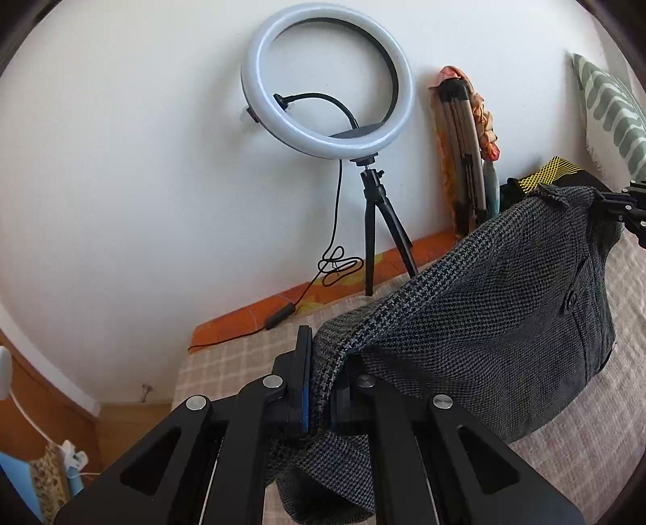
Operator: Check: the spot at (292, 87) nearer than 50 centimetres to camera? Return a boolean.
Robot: true
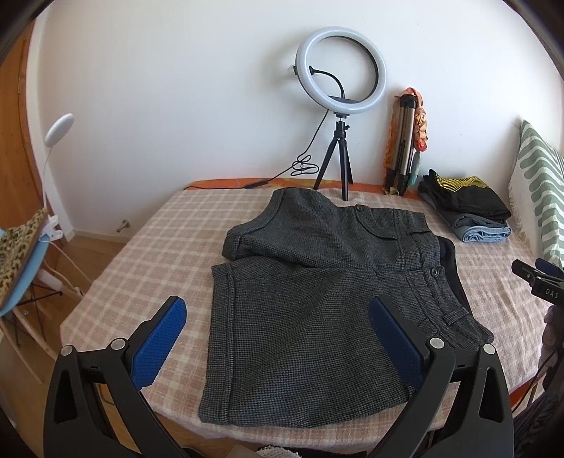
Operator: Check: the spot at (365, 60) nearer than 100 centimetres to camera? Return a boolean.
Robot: true
